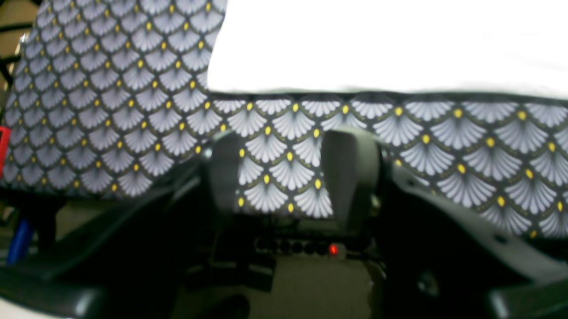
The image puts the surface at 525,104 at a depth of 0.16 m.
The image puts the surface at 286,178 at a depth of 0.19 m.
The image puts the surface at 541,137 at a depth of 0.16 m.
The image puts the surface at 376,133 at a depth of 0.18 m.
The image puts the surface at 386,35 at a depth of 0.19 m.
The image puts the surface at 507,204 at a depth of 0.15 m.
